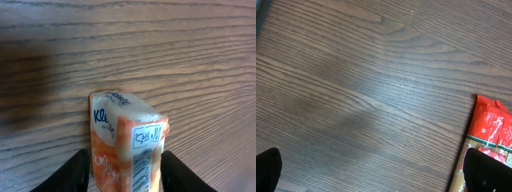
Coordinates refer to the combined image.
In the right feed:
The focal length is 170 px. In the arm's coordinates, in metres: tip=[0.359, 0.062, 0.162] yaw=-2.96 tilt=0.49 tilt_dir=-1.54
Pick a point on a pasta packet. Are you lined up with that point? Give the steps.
Pasta packet: pixel (497, 135)
Where the gripper would land: (359, 121)
Offset right in the image ≈ 0.199 m
Offset up in the image ≈ -0.017 m
Image right, in the arm's axes = (cos(yaw), sin(yaw)) = (cos(-2.96), sin(-2.96)) = (-0.984, -0.181)
Image up, in the arm's axes = (-sin(yaw), cos(yaw)) = (0.181, -0.984)
Move = offset right · image right + offset up · image up = 0.199 · (-0.984, -0.181) + (-0.017) · (0.181, -0.984) = (-0.199, -0.019) m
Target = tip + move = (0.359, 0.062) + (-0.199, -0.019) = (0.160, 0.043) m
Distance to move = √((-0.199)² + (-0.019)²) = 0.200 m
Lined up (within 0.02 m)? 0.200 ≥ 0.02, so no
